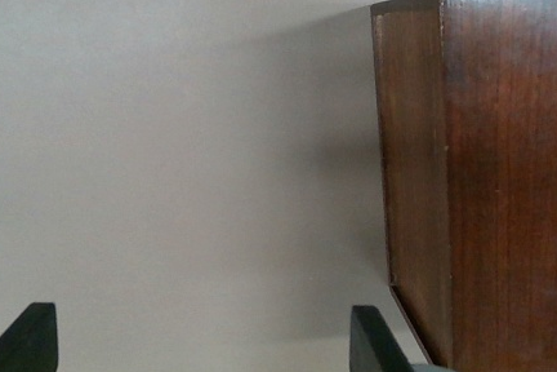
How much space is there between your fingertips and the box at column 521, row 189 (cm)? 31.1
